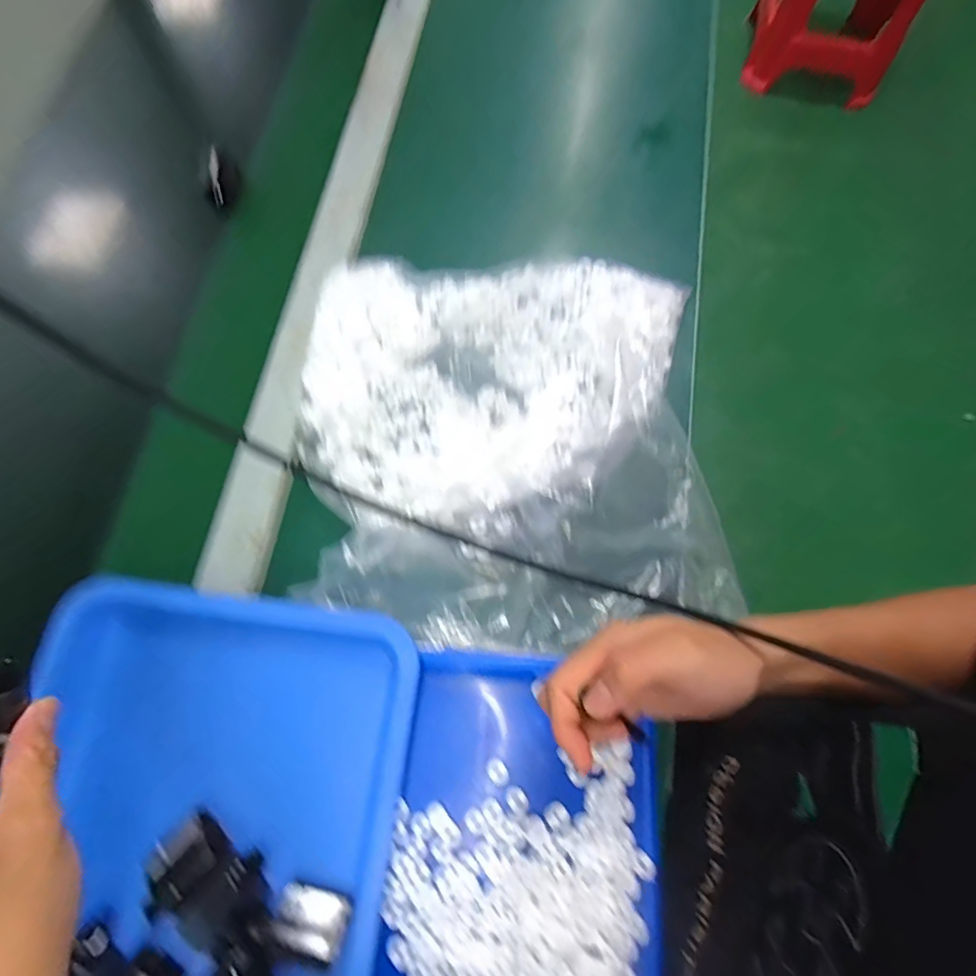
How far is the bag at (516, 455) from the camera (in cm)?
41.9
